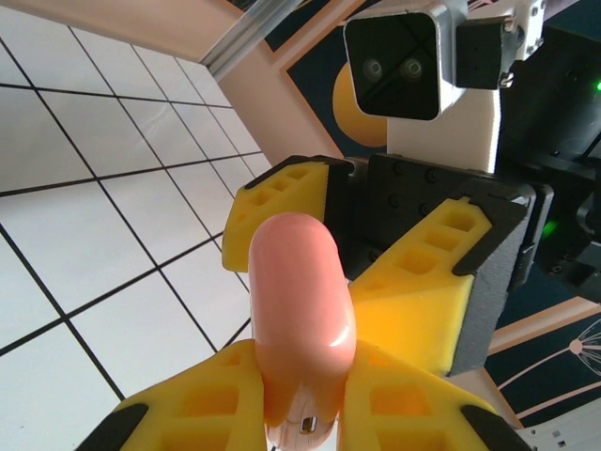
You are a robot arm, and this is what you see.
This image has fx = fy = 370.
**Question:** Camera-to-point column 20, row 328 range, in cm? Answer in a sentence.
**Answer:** The camera sees point column 20, row 328 at a depth of 23.0 cm.

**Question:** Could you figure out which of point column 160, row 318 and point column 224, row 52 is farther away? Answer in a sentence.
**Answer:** Comparing how far point column 160, row 318 and point column 224, row 52 are from the camera, the farther is point column 224, row 52.

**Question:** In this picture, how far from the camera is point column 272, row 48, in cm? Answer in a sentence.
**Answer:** The estimated depth of point column 272, row 48 from the camera is 72.8 cm.

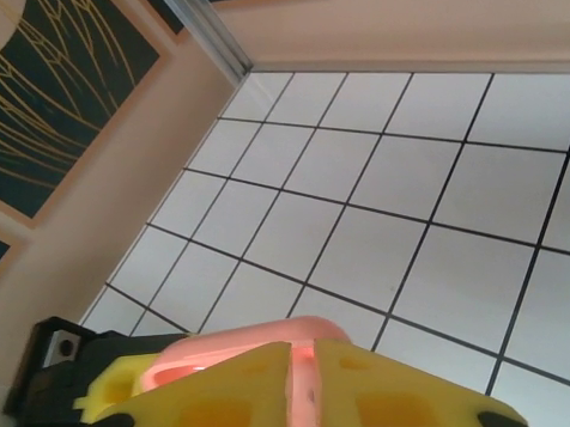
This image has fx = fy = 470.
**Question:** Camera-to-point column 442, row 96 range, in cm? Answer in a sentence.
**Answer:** The camera sees point column 442, row 96 at a depth of 53.9 cm.

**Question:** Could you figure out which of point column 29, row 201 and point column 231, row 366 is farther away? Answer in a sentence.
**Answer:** Comparing how far point column 29, row 201 and point column 231, row 366 are from the camera, the farther is point column 29, row 201.

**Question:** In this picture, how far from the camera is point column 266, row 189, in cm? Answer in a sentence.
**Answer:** The estimated depth of point column 266, row 189 from the camera is 60.7 cm.

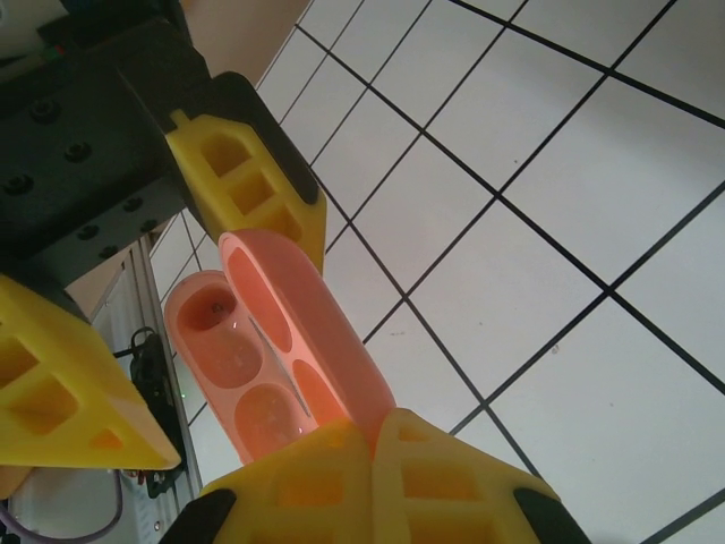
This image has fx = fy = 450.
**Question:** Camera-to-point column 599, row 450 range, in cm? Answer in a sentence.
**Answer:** The camera sees point column 599, row 450 at a depth of 23.3 cm.

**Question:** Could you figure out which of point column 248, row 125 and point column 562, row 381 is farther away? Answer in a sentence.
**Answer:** Comparing how far point column 248, row 125 and point column 562, row 381 are from the camera, the farther is point column 562, row 381.

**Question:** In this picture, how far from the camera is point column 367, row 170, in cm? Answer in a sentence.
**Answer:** The estimated depth of point column 367, row 170 from the camera is 40.6 cm.

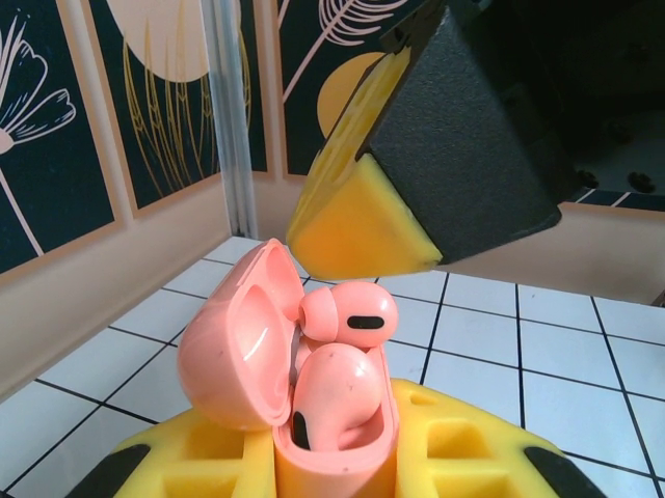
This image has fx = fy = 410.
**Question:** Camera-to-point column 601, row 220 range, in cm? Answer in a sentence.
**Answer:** The camera sees point column 601, row 220 at a depth of 60.6 cm.

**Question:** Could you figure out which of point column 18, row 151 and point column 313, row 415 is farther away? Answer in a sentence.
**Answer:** Comparing how far point column 18, row 151 and point column 313, row 415 are from the camera, the farther is point column 18, row 151.

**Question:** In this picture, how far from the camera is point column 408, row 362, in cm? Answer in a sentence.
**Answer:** The estimated depth of point column 408, row 362 from the camera is 46.7 cm.

